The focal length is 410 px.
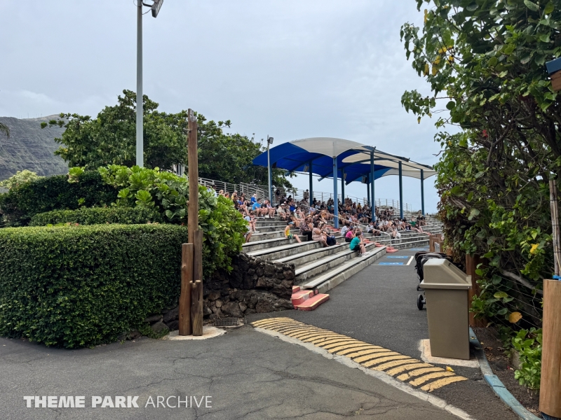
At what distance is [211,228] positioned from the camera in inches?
296

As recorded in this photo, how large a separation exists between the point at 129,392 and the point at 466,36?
198 inches

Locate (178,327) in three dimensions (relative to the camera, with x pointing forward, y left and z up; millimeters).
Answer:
(6961, 1743, -2006)

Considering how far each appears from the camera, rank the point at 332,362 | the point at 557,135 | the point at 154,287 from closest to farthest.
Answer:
the point at 557,135 → the point at 332,362 → the point at 154,287

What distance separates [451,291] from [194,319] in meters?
3.95

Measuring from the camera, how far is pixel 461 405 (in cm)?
390

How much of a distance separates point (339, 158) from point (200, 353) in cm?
2442

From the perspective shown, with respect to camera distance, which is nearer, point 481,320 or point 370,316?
point 481,320

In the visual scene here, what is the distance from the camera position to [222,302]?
8023 millimetres

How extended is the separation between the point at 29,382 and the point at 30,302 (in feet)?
5.15

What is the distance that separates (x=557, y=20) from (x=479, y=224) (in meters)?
2.49

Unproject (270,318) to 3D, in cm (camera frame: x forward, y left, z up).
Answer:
(785, 20, -209)

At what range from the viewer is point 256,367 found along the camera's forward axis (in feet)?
16.3

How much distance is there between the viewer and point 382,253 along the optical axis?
2162 cm

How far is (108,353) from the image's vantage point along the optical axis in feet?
18.2

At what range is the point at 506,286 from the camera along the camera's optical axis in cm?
538

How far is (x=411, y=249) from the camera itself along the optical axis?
25.7m

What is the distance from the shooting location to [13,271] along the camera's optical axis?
5.80 m

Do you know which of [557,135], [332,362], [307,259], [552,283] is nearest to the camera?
[552,283]

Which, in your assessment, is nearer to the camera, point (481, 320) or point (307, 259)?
point (481, 320)

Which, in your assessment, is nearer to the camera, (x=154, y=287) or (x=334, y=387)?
(x=334, y=387)

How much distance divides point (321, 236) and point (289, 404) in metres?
12.5

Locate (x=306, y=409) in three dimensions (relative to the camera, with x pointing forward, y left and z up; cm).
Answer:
(380, -24, -186)
